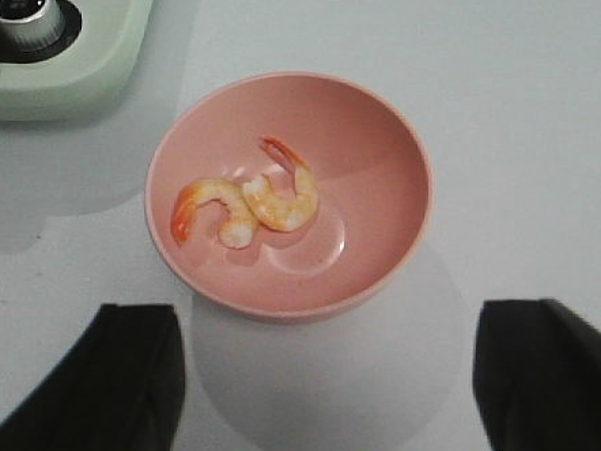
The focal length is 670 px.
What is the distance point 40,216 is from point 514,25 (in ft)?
1.050

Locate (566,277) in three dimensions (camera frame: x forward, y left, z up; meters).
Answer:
(0.349, -0.138, -0.027)

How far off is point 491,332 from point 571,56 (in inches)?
14.64

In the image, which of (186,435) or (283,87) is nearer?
(186,435)

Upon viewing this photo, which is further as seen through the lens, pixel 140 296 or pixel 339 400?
pixel 140 296

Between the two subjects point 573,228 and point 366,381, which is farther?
point 573,228

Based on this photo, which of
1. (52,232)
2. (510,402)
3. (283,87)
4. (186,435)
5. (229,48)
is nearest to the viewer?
(510,402)

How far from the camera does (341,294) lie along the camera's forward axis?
12.99 inches

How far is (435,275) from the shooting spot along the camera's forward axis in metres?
0.353

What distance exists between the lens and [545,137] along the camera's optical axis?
15.41 inches

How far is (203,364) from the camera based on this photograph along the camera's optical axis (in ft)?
1.101

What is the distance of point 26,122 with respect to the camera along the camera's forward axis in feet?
1.340

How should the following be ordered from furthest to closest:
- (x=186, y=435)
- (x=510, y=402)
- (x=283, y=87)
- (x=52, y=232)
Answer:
(x=52, y=232) > (x=283, y=87) > (x=186, y=435) > (x=510, y=402)

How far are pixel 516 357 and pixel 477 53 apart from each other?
1.198 feet

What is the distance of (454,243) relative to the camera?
361mm

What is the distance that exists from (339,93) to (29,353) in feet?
0.664

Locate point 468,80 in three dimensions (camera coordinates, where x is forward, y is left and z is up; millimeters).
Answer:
(415, -106, 91)

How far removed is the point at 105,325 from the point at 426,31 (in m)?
0.382

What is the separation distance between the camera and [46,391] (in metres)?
0.086

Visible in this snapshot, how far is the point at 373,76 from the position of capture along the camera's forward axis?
0.420 metres

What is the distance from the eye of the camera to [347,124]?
1.164 ft

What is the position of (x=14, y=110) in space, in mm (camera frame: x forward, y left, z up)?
(361, 153, 62)

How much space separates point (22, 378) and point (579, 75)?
360 millimetres
